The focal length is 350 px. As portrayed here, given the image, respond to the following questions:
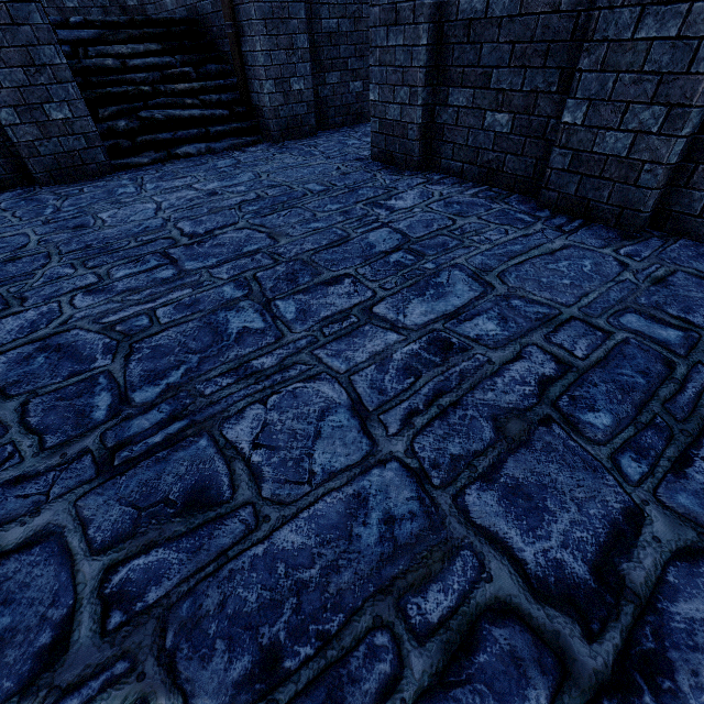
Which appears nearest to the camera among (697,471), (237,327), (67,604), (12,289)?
(67,604)

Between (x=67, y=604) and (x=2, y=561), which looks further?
(x=2, y=561)

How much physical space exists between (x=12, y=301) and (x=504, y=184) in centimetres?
486

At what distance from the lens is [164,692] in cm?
103

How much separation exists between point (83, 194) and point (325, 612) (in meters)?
5.79

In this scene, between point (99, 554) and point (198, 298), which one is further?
point (198, 298)

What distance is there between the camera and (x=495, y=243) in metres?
3.11

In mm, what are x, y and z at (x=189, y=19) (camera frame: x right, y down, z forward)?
(-3313, -6794, 7188)

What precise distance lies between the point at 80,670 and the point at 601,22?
188 inches

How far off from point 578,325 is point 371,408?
1466 mm

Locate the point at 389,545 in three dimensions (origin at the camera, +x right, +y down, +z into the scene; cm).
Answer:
(14, 71, 130)

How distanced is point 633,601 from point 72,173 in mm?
7217

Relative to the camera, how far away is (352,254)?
10.0 feet

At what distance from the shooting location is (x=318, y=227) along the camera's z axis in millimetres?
3545

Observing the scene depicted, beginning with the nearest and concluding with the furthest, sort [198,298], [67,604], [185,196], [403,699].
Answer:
[403,699] < [67,604] < [198,298] < [185,196]

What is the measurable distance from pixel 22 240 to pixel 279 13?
17.1 ft

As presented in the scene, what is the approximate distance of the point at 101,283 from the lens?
2865 millimetres

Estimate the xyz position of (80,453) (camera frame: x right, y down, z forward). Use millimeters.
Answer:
(-1274, 478, 1654)

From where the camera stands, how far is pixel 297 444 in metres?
1.64

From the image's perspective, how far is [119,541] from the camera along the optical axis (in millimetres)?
1351

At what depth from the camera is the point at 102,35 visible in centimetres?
639

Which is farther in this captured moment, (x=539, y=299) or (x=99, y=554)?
(x=539, y=299)

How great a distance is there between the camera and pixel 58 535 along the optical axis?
138 cm
